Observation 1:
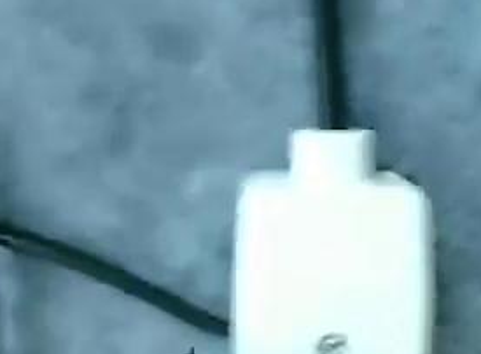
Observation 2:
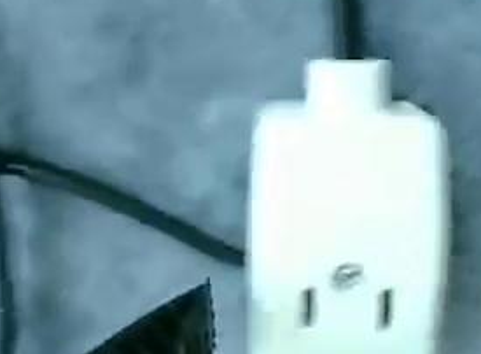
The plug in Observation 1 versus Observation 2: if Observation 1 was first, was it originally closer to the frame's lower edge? yes
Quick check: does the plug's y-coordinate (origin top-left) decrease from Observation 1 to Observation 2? yes
